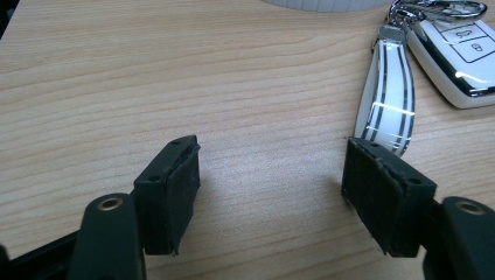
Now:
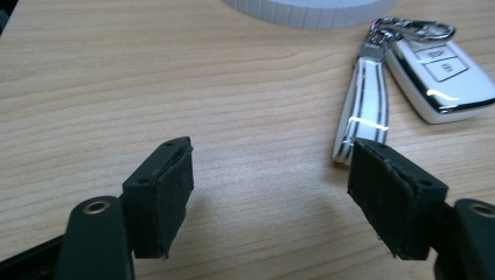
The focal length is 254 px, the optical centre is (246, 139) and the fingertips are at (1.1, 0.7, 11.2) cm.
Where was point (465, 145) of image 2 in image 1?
out of view
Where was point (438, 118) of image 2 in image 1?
[467, 102]
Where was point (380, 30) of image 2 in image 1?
[401, 11]
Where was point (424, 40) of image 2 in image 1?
[451, 19]
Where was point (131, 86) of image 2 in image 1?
[139, 74]
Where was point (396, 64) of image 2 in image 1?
[419, 46]
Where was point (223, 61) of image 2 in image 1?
[235, 47]
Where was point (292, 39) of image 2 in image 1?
[306, 23]
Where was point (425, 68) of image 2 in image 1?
[453, 48]
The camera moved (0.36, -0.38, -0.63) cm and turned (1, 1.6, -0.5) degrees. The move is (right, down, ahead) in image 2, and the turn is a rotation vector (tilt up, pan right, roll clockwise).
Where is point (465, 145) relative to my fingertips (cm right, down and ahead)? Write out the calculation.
Same point in image 1: out of view, so can't triangulate
Depth by eye ≈ 13.0 cm
Right of the camera ≈ 11.4 cm
Down from the camera ≈ 0.3 cm
From the fingertips = (right, down, depth) - fingertips = (11.4, 0.3, 13.0) - (1.1, 0.7, 11.2) = (10.3, -0.4, 1.8) cm
If I closed now, would that point be between the fingertips? no
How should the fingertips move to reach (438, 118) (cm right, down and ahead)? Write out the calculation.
Same point in image 1: (467, 102)
Lens distortion: small
Without the rotation = (467, 102) rotated by (-1, -1.6, 0.5) degrees = (455, 109)
Parallax in x = 455 - 438 = 17 px
Pixels from centre = 455 - 246 = 209 px
Depth = (focal length * move right - pixels from centre * move ahead) / parallax = (254 * 0.36 - 209 * (-0.63)) / 17 = (91.44 - (-131.67)) / 17 = 223.11 / 17 = 13.1 cm
Right of the camera = (x - centre x) * depth / focal length = (438 - 246) * 13.1 / 254 = 9.9 cm
Down from the camera = (y - centre y) * depth / focal length = (118 - 139) * 13.1 / 254 = -1.1 cm
From the fingertips = (right, down, depth) - fingertips = (9.9, -1.1, 13.1) - (1.1, 0.7, 11.2) = (8.8, -1.8, 1.9) cm
If I closed now, would that point be between the fingertips? no
